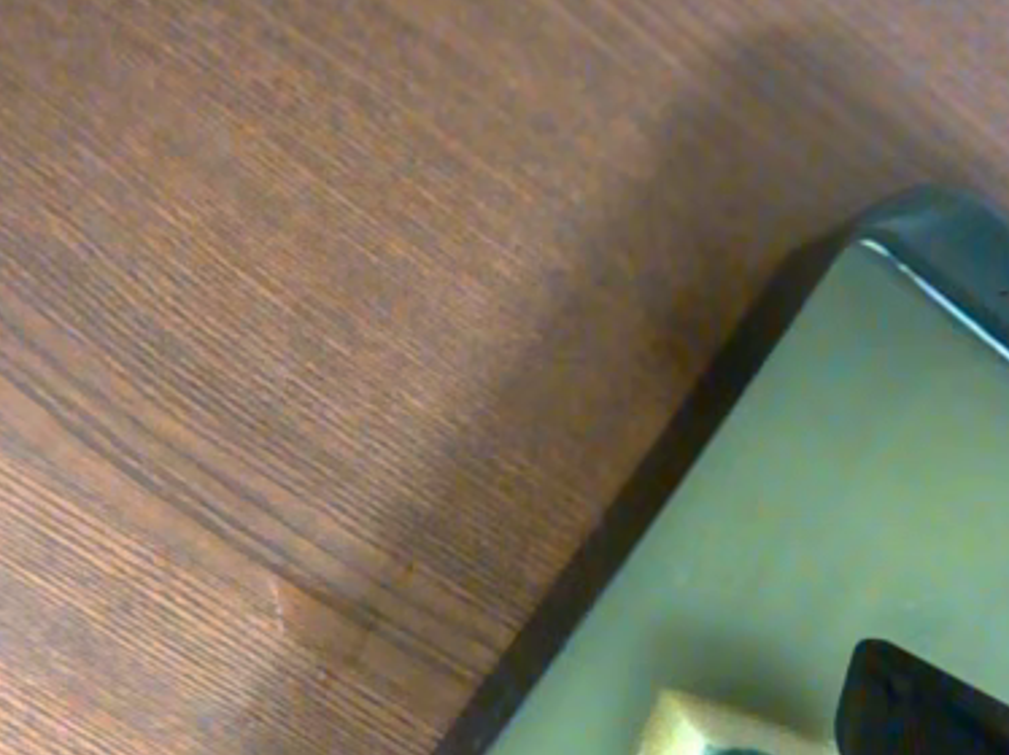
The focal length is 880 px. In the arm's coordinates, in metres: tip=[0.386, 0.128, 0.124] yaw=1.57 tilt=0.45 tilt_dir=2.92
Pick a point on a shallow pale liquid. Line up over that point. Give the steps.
Shallow pale liquid: at (902, 508)
Going straight down, the gripper lands at: (358, 504)
Error right in the image: about 0.153 m
Error up in the image: about -0.002 m
Image right, in the arm's axes = (cos(yaw), sin(yaw)) = (cos(1.57), sin(1.57)) = (0.001, 1.000)
Image up, in the arm's axes = (-sin(yaw), cos(yaw)) = (-1.000, 0.001)
Move = error right * image right + error up * image up = 0.153 * (0.001, 1.000) + (-0.002) * (-1.000, 0.001) = (0.002, 0.153) m
Goal = tip + move = (0.386, 0.128) + (0.002, 0.153) = (0.388, 0.281) m
Length of the move = sqrt(0.002^2 + 0.153^2) = 0.153 m
Lined up before moving (within 0.02 m)? 0.153 >= 0.02, so no
